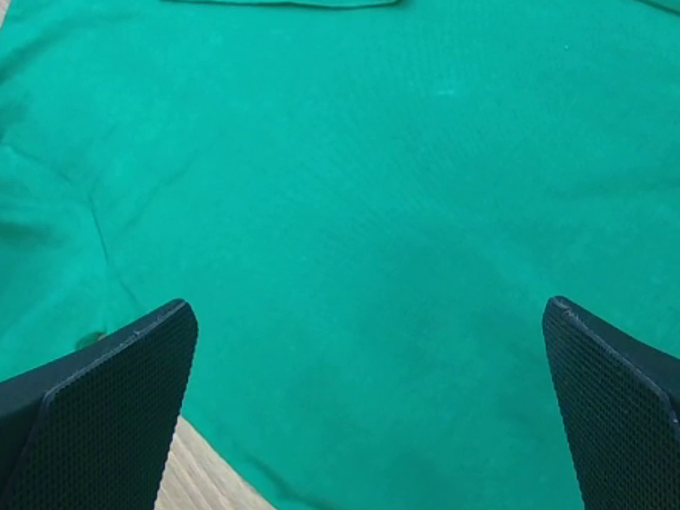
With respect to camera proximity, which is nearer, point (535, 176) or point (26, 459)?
point (26, 459)

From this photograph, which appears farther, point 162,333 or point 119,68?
point 119,68

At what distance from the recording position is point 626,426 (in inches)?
3.77

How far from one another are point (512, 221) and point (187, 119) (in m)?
0.20

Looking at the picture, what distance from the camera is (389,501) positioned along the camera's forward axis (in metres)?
0.27

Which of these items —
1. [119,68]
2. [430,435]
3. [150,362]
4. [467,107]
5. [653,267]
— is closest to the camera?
[150,362]

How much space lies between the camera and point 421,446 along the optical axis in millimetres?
268

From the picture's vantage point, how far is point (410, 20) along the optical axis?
1.020 feet

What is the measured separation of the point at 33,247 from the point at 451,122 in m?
0.26

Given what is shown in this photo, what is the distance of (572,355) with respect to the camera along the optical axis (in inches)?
4.90

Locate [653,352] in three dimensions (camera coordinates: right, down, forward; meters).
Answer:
(0.055, 0.017, 0.103)

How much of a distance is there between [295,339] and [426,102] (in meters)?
0.14

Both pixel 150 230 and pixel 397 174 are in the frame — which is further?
pixel 150 230

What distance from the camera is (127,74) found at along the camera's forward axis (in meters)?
0.38

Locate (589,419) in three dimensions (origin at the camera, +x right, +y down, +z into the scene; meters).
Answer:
(0.049, 0.032, 0.115)

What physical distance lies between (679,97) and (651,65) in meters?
0.02

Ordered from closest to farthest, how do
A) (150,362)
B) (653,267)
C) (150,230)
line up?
1. (150,362)
2. (653,267)
3. (150,230)

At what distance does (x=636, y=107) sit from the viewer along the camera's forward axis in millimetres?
259

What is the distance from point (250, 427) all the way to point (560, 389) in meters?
0.20

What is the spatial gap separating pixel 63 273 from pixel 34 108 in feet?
0.38

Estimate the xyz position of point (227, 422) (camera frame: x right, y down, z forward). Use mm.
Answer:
(-55, 83, 307)

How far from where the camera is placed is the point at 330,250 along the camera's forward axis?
0.30 m

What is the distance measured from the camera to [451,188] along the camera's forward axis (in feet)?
0.94
